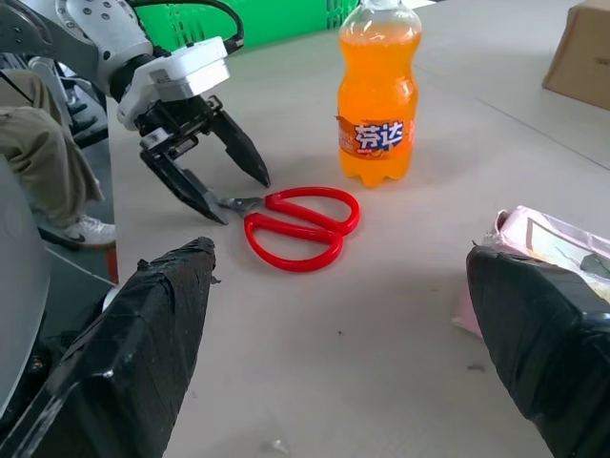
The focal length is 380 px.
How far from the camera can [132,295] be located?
0.221 ft

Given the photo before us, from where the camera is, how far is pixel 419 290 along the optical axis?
0.236m

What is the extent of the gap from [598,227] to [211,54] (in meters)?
0.294

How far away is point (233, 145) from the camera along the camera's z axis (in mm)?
325

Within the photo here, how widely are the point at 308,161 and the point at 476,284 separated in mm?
268

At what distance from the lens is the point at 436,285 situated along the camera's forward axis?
23.7cm

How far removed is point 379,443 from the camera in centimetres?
17.6

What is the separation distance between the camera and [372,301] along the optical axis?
234 mm

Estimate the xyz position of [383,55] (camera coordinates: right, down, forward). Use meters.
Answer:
(0.058, -0.120, 0.258)

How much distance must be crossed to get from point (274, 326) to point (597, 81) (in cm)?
41.7

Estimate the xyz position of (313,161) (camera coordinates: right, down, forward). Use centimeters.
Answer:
(1.3, -6.3, 34.9)

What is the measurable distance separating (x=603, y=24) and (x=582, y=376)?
452mm

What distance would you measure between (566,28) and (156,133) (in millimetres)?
422

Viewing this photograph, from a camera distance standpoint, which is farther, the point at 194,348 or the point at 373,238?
the point at 373,238

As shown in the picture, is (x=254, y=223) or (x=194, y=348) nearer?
(x=194, y=348)

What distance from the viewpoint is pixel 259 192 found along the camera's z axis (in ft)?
1.063

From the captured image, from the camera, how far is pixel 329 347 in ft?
0.702

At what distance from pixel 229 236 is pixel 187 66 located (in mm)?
121

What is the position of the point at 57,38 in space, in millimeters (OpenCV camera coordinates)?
(-178, -141, 274)

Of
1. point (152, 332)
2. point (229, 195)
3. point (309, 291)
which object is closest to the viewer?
point (152, 332)

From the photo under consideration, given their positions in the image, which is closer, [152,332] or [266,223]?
[152,332]

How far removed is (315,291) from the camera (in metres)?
0.243

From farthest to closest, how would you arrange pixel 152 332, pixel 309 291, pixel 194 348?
pixel 309 291
pixel 194 348
pixel 152 332
